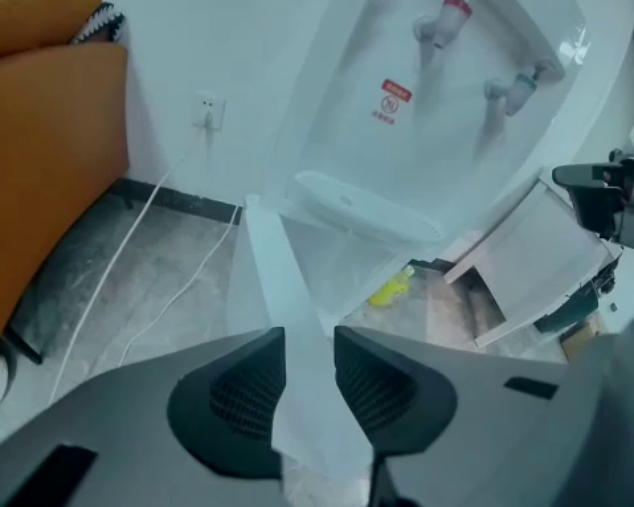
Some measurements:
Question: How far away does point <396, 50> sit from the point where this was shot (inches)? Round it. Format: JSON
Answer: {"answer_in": 6}

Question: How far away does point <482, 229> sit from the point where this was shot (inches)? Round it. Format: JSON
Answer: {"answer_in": 36}

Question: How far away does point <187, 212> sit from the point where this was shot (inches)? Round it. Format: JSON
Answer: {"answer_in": 26}

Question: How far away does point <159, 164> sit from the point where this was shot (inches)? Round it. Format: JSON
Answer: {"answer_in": 20}

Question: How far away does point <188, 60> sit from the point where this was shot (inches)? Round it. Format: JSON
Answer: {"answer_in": 12}

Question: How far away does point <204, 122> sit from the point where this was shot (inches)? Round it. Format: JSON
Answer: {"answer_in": 17}

